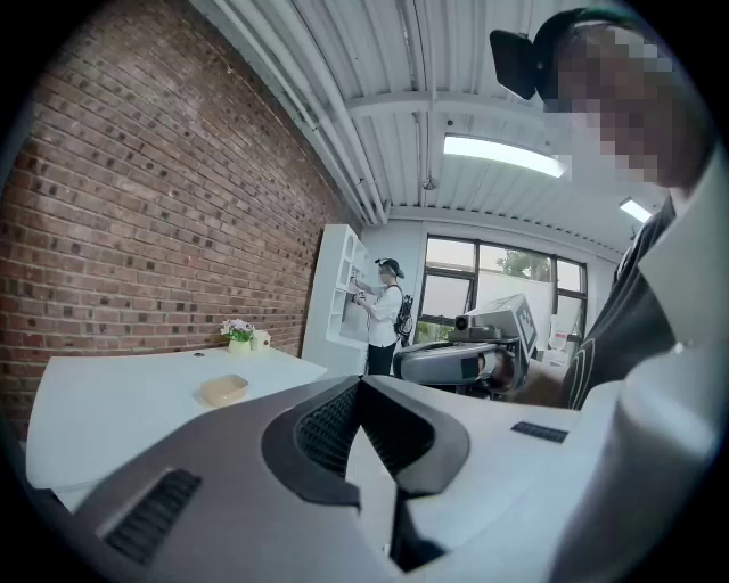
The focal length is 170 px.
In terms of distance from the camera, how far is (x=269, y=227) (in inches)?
44.14

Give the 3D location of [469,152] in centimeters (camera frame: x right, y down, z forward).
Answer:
(97.7, -128.2, 115.7)

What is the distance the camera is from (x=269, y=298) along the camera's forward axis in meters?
1.234

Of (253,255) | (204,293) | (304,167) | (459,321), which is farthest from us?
(304,167)

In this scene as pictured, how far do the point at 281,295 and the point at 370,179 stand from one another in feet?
5.124

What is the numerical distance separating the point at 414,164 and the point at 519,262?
2737 millimetres

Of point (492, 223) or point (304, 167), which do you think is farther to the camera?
point (492, 223)

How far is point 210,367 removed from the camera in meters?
0.594

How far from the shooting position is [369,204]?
2243mm

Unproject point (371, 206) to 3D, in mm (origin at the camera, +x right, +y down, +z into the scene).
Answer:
(132, -1248, 2350)

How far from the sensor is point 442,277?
2927 millimetres

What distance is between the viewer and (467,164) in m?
1.582

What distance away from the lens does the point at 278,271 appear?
4.241ft

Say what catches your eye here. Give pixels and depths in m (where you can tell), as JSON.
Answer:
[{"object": "container", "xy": [224, 391]}, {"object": "white table", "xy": [115, 411]}, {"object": "person", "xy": [384, 313], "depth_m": 1.594}, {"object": "small flower pot", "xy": [240, 334], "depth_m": 0.840}]

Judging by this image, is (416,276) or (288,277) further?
(416,276)

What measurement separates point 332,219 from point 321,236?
0.314m

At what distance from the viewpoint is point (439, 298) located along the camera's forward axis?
2910 millimetres

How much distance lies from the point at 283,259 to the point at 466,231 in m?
3.000
